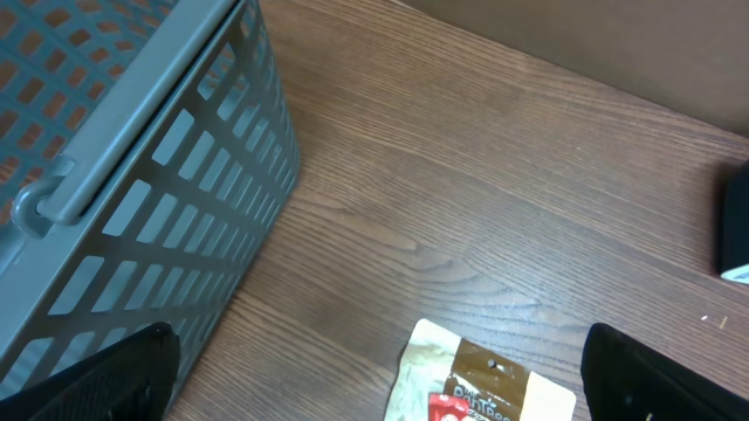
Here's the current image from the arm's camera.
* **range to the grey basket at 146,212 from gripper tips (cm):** 14.6
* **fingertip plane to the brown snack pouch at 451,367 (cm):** 17.7
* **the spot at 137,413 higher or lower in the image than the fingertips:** lower
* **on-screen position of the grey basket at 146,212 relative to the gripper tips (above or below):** above
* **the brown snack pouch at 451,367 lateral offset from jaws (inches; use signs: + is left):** -2.7
